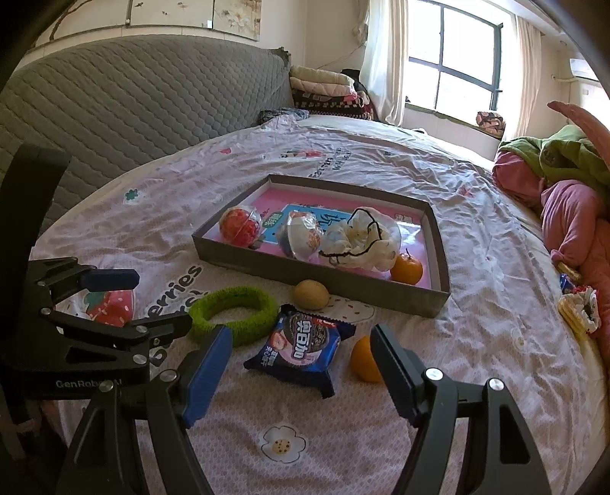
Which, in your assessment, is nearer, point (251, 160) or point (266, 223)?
point (266, 223)

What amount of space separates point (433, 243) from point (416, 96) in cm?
334.3

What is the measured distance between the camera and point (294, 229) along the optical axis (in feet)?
0.803

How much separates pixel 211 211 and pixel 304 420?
339mm

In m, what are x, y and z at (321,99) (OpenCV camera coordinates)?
(0.146, -1.339, 1.522)

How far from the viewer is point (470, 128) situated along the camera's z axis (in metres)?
1.847

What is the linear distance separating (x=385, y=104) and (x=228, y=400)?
2.708 meters

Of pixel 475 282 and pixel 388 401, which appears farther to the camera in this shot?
pixel 475 282

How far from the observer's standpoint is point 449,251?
0.306 metres

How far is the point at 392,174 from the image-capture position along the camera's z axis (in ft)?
1.747

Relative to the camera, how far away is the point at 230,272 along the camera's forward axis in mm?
270

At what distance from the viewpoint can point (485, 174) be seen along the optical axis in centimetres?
63.5

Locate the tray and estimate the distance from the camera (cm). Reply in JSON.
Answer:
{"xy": [317, 274], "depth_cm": 23.3}

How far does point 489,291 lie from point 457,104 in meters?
3.508

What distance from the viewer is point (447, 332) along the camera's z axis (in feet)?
0.654

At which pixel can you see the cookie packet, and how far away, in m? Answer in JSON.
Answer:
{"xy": [301, 345], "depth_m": 0.168}

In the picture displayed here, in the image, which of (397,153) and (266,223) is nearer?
(266,223)

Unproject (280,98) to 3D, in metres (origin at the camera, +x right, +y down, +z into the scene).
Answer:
(-0.163, -1.199, 1.346)

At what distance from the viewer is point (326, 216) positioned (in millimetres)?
360
